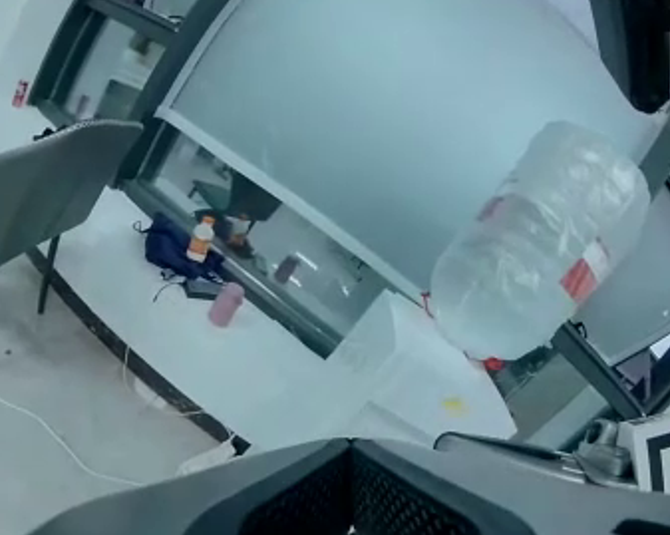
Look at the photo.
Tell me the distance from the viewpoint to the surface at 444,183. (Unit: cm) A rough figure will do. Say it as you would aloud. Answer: One hundred centimetres.
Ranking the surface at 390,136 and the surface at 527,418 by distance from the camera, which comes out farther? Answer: The surface at 527,418.
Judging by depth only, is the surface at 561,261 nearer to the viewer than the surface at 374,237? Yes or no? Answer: Yes.
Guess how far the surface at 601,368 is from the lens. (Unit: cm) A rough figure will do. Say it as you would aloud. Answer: Ninety-three centimetres.
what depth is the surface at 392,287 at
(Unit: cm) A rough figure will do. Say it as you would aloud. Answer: One hundred seventeen centimetres.
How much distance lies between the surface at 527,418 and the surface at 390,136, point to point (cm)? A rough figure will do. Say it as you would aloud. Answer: One hundred seventy-six centimetres.
